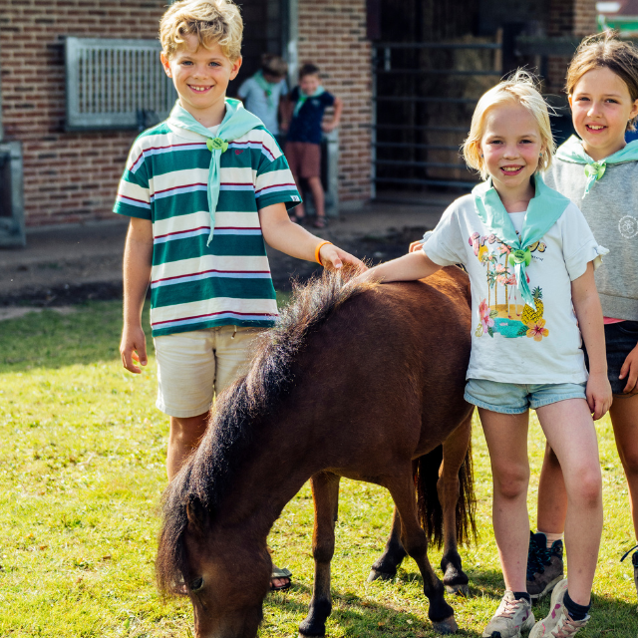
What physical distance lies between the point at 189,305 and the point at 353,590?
4.03 ft

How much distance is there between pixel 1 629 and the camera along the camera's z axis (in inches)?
159

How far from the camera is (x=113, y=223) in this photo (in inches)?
526

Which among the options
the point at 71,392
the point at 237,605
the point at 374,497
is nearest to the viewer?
the point at 237,605

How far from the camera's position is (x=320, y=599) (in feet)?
12.9

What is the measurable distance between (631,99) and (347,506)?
7.25 feet

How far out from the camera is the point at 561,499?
428cm

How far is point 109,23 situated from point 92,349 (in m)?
6.11

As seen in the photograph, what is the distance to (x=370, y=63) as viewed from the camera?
50.6 ft

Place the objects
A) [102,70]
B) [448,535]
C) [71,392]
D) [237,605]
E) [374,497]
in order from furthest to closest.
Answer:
[102,70]
[71,392]
[374,497]
[448,535]
[237,605]

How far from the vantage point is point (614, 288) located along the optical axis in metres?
3.91

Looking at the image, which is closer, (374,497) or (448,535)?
(448,535)

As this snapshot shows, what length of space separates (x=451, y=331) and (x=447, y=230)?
0.40m

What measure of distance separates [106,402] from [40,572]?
2.32 meters

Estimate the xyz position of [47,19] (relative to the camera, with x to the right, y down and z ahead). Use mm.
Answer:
(-2743, -3026, 12601)

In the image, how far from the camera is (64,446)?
5994 mm

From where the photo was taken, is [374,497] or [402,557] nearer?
[402,557]

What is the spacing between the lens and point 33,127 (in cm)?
1257

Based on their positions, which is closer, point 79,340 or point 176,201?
point 176,201

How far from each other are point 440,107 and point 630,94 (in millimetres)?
12652

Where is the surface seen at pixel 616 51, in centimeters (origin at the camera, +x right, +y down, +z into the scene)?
(97, -87, 391)

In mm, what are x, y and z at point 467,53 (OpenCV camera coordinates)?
(1950, -3483, 15929)

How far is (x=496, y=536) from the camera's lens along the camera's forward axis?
3910 millimetres
